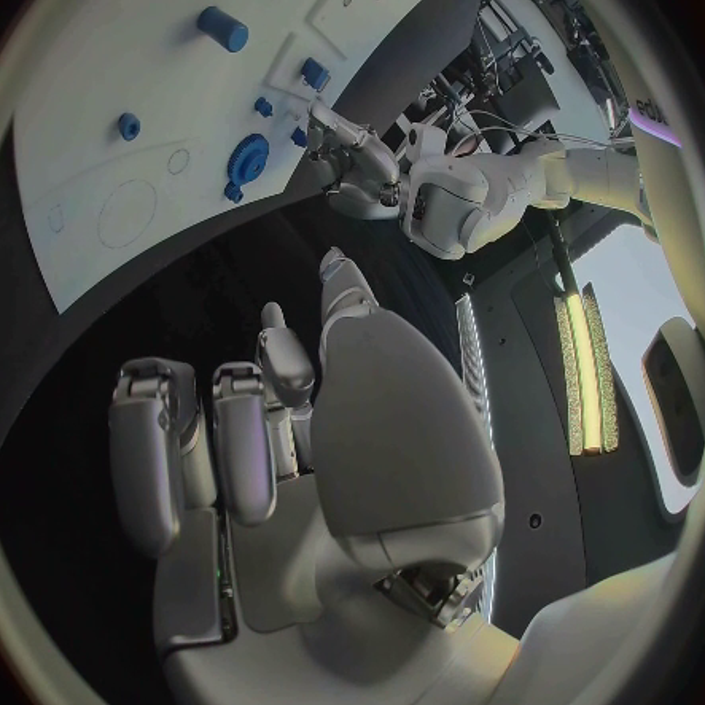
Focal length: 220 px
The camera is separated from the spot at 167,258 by 21.7 cm.
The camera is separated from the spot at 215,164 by 17.5 cm.
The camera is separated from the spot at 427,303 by 188.4 cm.
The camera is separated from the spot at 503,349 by 175.4 cm.
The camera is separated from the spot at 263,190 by 30.6 cm.
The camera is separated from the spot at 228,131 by 15.4 cm.
